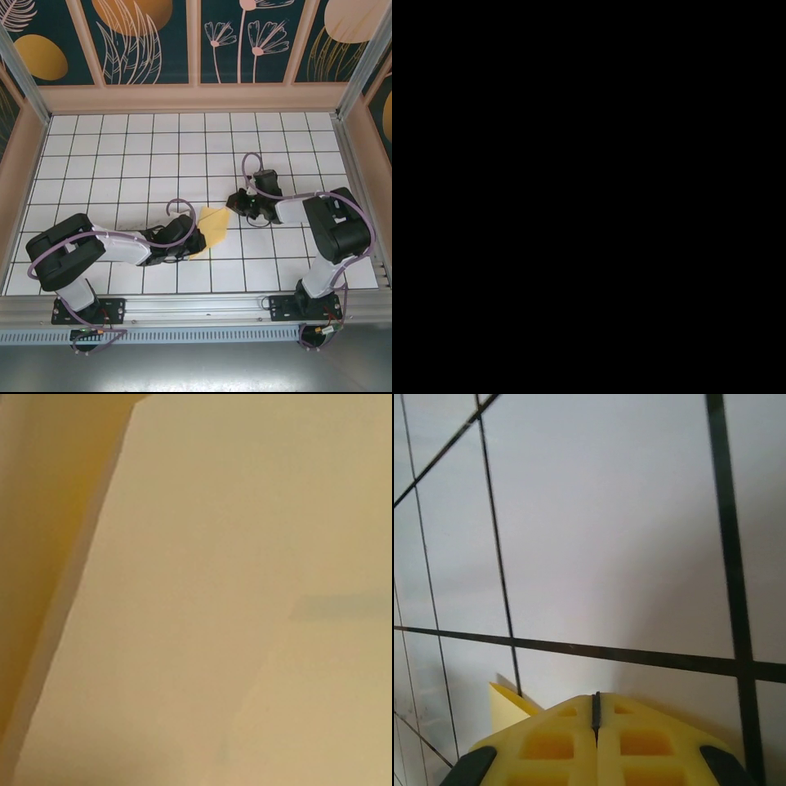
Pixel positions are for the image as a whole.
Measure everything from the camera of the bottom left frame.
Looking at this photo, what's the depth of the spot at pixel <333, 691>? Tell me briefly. 12.0 centimetres or so.
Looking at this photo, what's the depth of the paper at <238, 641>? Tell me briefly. 10.1 centimetres or so.
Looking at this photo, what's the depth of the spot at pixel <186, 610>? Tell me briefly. 9.2 centimetres or so.
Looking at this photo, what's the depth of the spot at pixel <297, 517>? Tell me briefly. 10.7 centimetres or so.
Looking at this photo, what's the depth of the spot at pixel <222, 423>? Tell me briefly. 9.5 centimetres or so.
